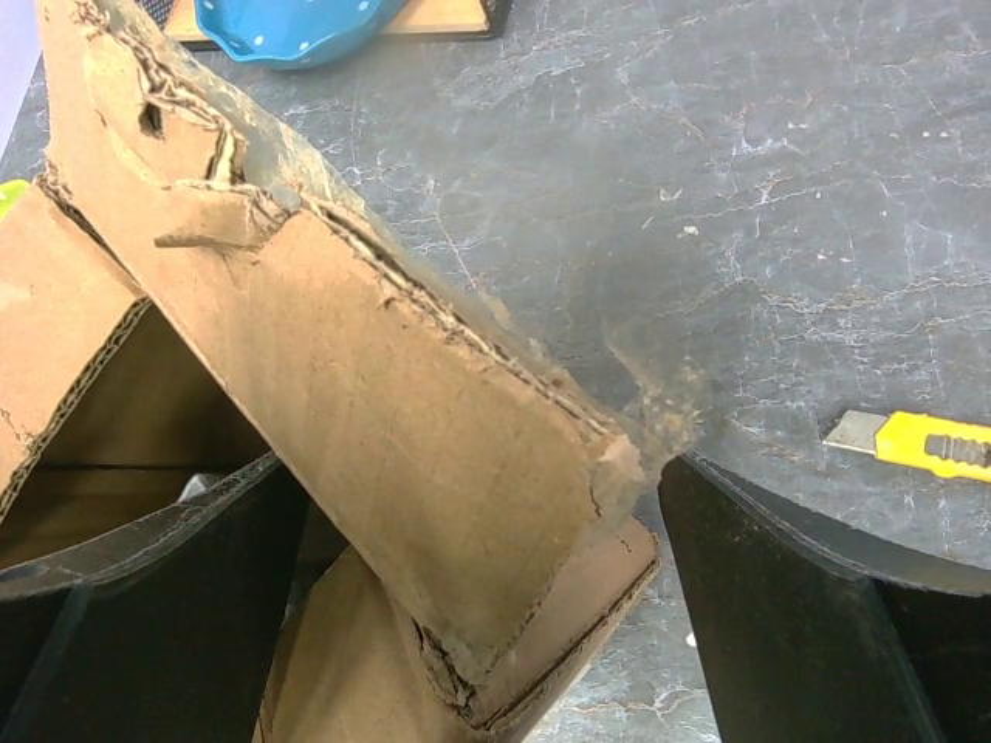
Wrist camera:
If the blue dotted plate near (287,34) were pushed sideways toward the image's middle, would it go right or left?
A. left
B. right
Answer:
B. right
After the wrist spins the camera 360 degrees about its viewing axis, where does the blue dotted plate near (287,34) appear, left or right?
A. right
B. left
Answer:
B. left
